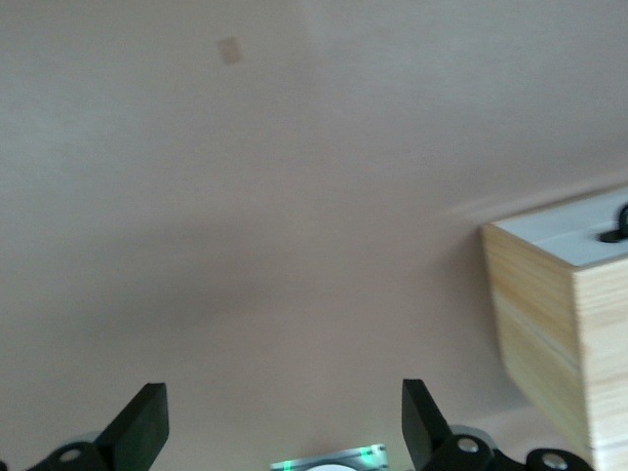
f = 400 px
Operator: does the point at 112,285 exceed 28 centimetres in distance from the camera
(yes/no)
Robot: yes
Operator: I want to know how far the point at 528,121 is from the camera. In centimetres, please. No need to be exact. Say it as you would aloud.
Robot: fifty-four centimetres
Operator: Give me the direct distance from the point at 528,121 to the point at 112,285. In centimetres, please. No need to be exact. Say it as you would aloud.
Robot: sixty-three centimetres
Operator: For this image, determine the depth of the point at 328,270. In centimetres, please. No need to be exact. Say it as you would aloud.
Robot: fifty-eight centimetres
